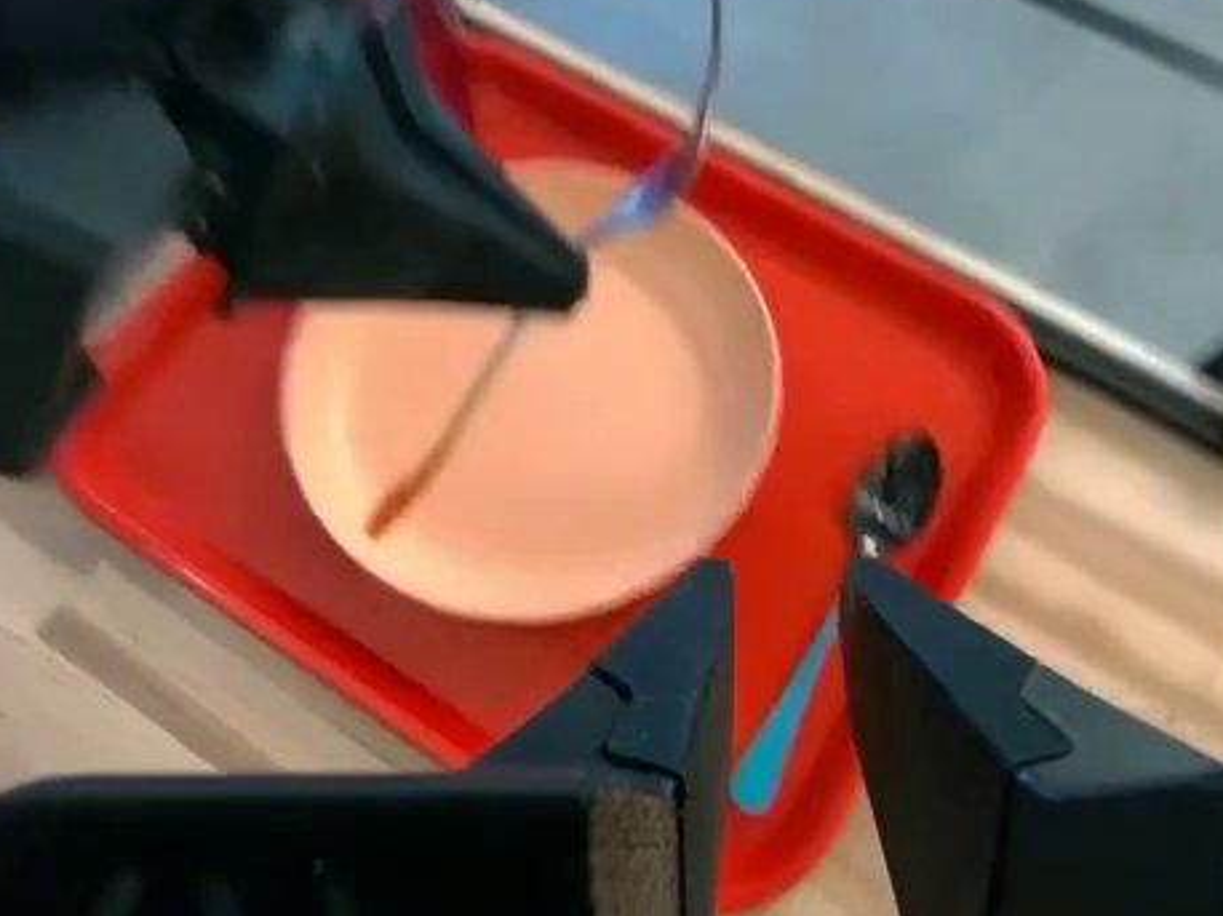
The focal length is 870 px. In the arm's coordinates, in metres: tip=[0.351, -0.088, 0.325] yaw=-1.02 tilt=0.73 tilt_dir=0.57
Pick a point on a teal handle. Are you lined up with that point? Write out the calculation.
Teal handle: at (765, 759)
Where the gripper would land, going straight down: (747, 734)
Offset right in the picture ≈ 0.008 m
Offset up in the picture ≈ -0.012 m
Picture right, in the arm's axes = (cos(yaw), sin(yaw)) = (cos(-1.02), sin(-1.02)) = (0.523, -0.852)
Picture up, in the arm's axes = (-sin(yaw), cos(yaw)) = (0.852, 0.523)
Move = offset right × picture right + offset up × picture up = 0.008 × (0.523, -0.852) + (-0.012) × (0.852, 0.523) = (-0.006, -0.013) m
Target = tip + move = (0.351, -0.088) + (-0.006, -0.013) = (0.345, -0.101) m
Distance to move = √((-0.006)² + (-0.013)²) = 0.014 m
Lined up (within 0.02 m)? 0.014 < 0.02, so yes
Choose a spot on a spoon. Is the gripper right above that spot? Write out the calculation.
Spoon: at (895, 492)
Where the gripper would land, going straight down: (747, 734)
Offset right in the picture ≈ 0.076 m
Offset up in the picture ≈ 0.116 m
Picture right, in the arm's axes = (cos(yaw), sin(yaw)) = (cos(-1.02), sin(-1.02)) = (0.523, -0.852)
Picture up, in the arm's axes = (-sin(yaw), cos(yaw)) = (0.852, 0.523)
Move = offset right × picture right + offset up × picture up = 0.076 × (0.523, -0.852) + 0.116 × (0.852, 0.523) = (0.139, -0.004) m
Target = tip + move = (0.351, -0.088) + (0.139, -0.004) = (0.490, -0.092) m
Distance to move = √(0.139² + (-0.004)²) = 0.139 m
Lined up (within 0.02 m)? 0.139 ≥ 0.02, so no
